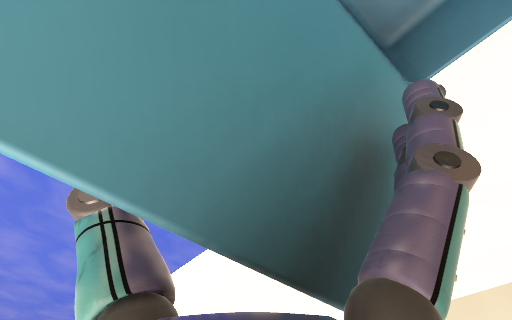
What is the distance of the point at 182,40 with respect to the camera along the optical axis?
0.062m

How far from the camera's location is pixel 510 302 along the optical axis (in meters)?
1.327

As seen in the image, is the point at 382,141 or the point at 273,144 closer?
the point at 273,144

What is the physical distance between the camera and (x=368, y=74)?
0.118m

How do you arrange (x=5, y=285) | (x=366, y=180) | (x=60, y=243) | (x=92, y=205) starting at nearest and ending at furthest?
(x=92, y=205) < (x=366, y=180) < (x=60, y=243) < (x=5, y=285)

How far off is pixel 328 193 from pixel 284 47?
0.149 ft

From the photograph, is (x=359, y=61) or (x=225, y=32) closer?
(x=225, y=32)

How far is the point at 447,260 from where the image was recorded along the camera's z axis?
0.134 feet

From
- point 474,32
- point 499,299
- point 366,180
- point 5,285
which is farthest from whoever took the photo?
point 499,299

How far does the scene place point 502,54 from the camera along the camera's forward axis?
190 millimetres

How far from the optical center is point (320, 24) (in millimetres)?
104

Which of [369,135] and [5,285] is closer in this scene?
[369,135]

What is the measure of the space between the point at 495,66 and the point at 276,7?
7.57 inches

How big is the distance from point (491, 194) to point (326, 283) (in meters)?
0.303

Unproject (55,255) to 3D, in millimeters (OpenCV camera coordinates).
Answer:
(-262, 125, 368)

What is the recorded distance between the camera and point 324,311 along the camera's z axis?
1.570 feet

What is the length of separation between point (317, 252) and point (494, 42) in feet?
0.686

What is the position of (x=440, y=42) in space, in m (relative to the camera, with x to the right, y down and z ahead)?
(0.099, -0.063, 0.151)

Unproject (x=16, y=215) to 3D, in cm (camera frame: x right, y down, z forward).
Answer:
(-26.6, 6.2, 31.3)

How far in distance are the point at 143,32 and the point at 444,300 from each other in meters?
0.068

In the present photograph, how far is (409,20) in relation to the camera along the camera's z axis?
0.575ft

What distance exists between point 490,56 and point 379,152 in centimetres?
15.9

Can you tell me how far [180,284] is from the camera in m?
0.429
